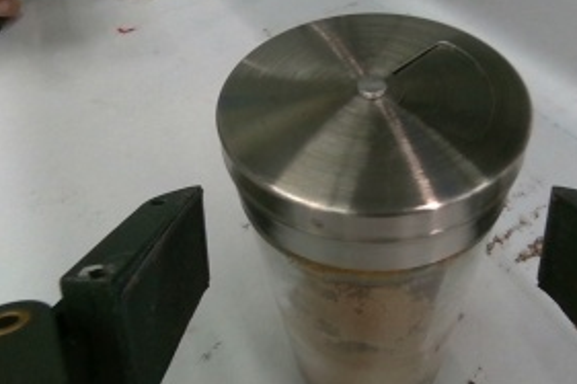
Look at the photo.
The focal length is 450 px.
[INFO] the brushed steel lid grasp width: 4.3 cm
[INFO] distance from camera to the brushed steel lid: 6.8 cm
